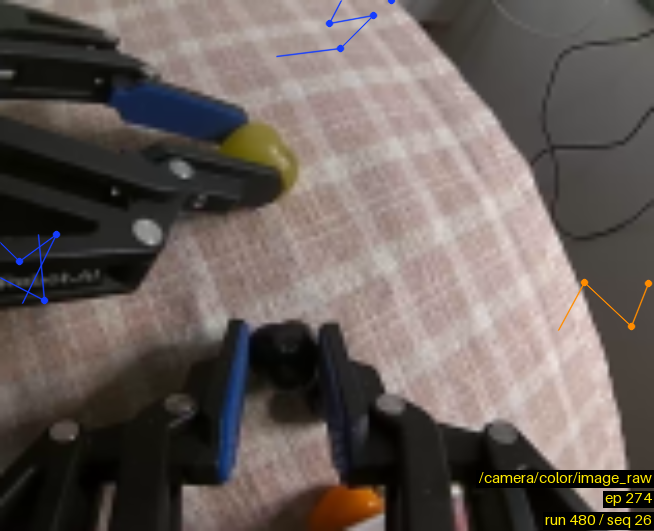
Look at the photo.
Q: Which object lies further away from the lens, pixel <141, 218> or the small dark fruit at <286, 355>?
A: the small dark fruit at <286, 355>
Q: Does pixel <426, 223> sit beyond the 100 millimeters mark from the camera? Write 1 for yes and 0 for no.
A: 1
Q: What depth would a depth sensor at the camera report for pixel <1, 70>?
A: 73 millimeters
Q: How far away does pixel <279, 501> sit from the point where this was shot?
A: 125 millimeters
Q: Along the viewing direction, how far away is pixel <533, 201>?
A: 212 millimeters
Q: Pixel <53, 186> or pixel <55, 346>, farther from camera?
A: pixel <55, 346>
